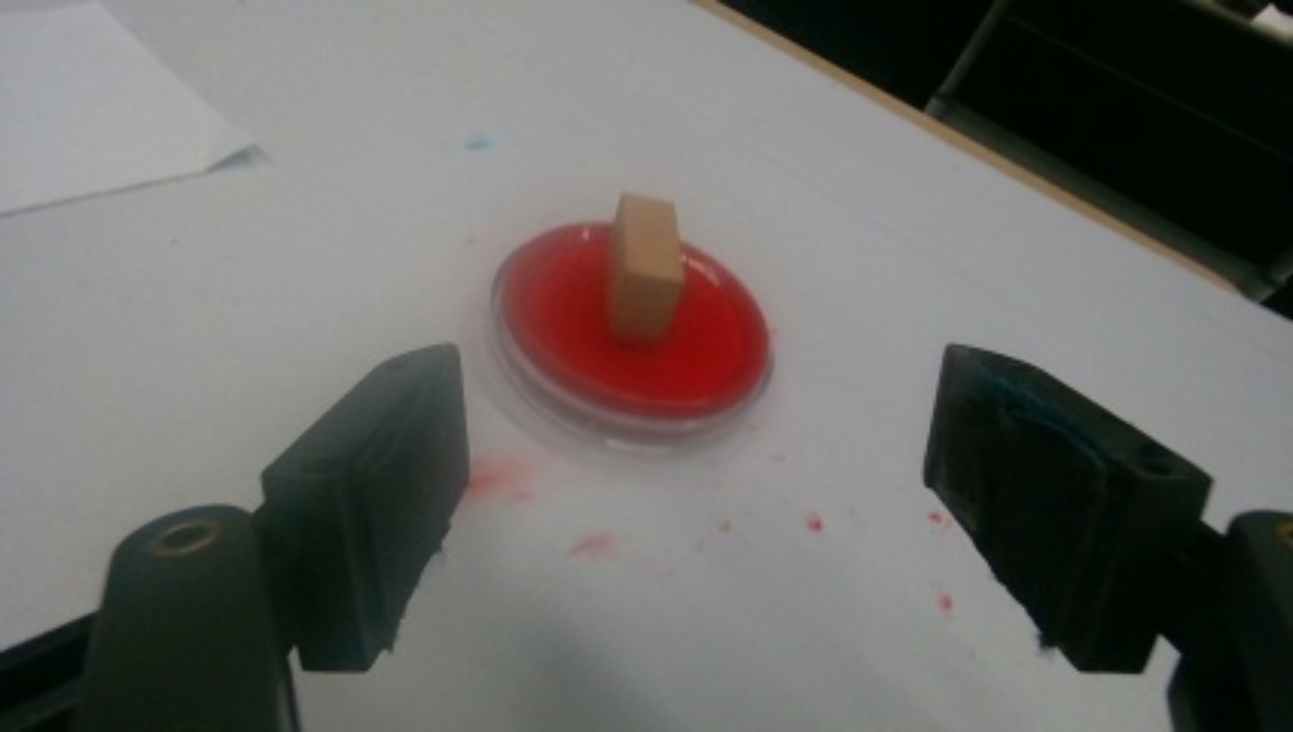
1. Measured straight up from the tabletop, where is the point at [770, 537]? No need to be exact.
about 0 inches
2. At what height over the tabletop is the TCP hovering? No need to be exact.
about 2 inches
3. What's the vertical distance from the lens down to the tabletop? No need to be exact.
about 5 inches
